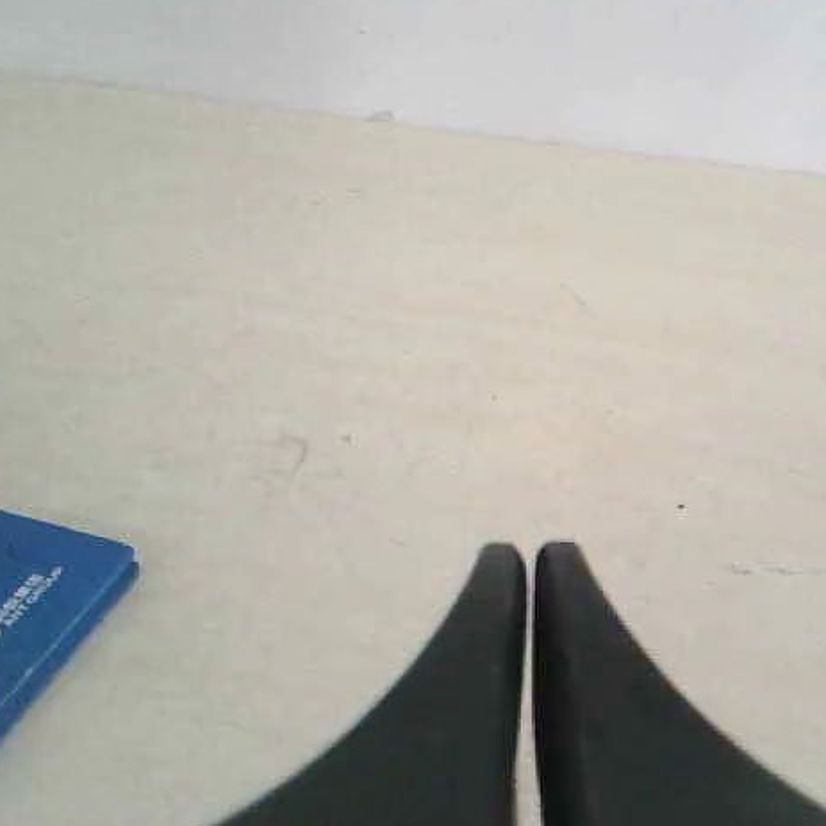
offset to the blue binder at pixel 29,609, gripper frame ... Left: 16.8 centimetres, down: 10.6 centimetres and forward: 14.7 centimetres
